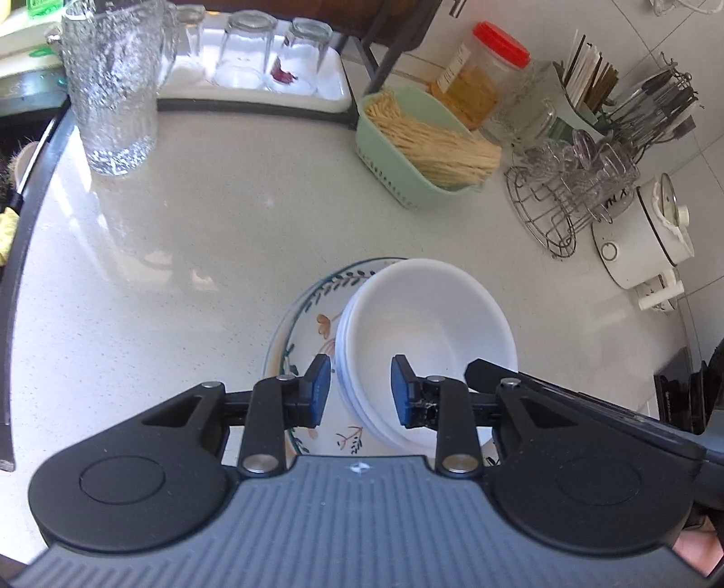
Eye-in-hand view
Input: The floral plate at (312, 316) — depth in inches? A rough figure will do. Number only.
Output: 8
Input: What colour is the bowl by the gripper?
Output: White
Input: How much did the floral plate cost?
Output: Can't tell from the photo
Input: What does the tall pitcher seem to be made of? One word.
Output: Glass
